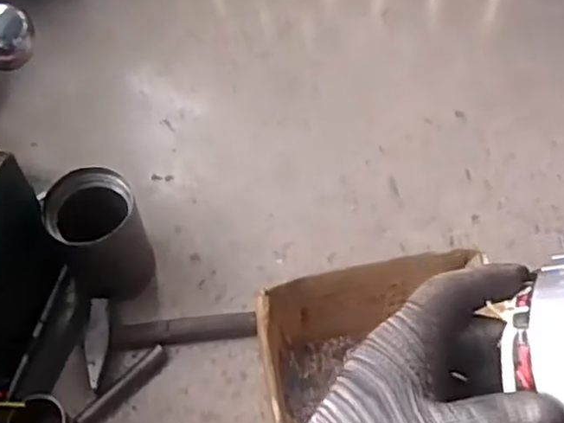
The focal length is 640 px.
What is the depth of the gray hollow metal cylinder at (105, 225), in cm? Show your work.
Edge pixels: (66, 174), (139, 294)
True size ≈ 19.7 cm
Apparent size = √((139 − 66)² + (294 − 174)²) = 140 px
Depth = focal length × true size / apparent size = 640 × 19.7 / 140 = 90.1 cm
